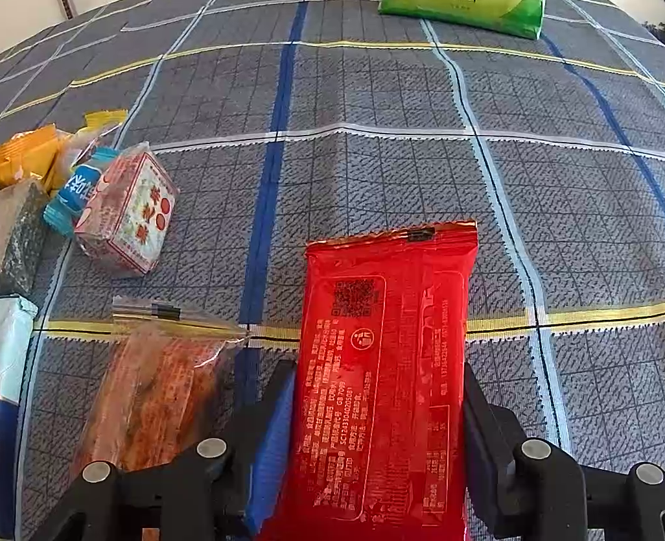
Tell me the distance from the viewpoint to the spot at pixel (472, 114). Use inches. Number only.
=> 7.8
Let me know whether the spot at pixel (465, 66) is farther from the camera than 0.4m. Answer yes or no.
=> No.
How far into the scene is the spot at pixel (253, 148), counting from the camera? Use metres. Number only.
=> 0.193
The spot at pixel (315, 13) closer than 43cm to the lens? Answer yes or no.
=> Yes.
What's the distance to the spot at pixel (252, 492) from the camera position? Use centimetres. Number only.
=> 6.8
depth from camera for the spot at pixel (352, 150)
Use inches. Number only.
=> 7.3
